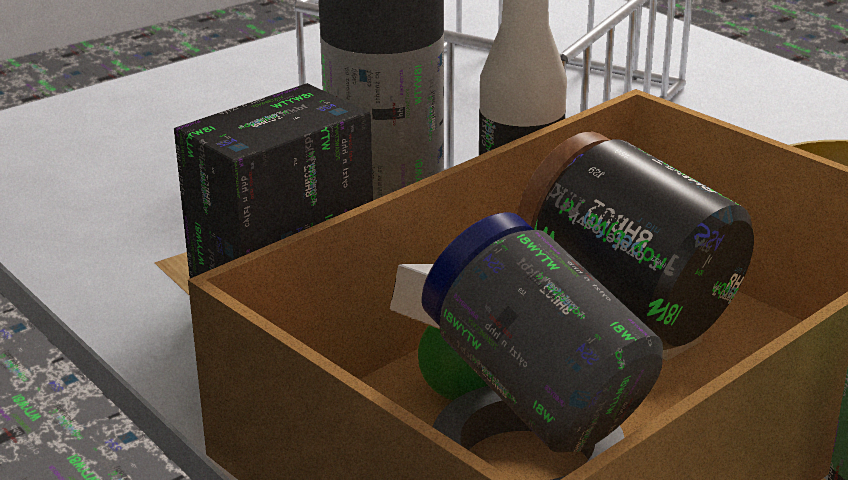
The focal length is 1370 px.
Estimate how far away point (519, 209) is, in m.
0.766
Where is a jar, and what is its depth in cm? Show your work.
Pixel: (541, 331)
Endpoints: (452, 241), (627, 416)
Span in pixels = sqrt((627 - 452)**2 + (416 - 241)**2) = 247 px
Real span ~ 12.2 cm
Distance from the camera = focal length * real span / span in pixels = 1370 * 12.2 / 247 = 67.7 cm
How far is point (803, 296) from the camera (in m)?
0.914
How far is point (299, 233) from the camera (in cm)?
79.1
